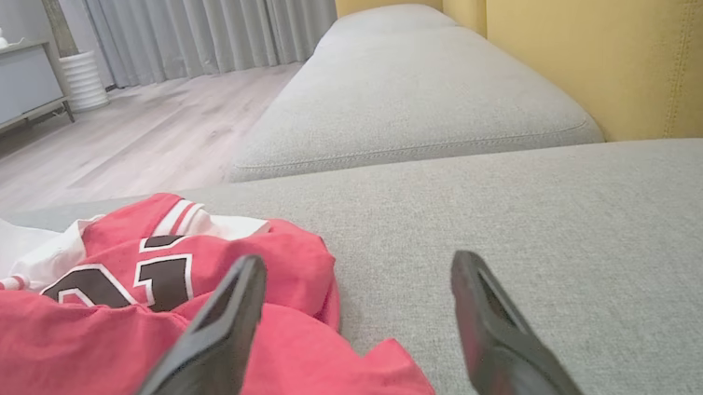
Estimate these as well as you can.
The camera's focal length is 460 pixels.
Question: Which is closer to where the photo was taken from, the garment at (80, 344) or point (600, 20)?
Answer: the garment at (80, 344)

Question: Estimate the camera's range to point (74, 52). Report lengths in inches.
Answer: 124.7 in

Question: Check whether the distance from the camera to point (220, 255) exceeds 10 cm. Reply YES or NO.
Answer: YES

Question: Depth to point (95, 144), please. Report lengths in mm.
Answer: 2294 mm

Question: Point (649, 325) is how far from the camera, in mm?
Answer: 221 mm

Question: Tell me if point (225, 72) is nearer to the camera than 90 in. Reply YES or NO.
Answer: NO

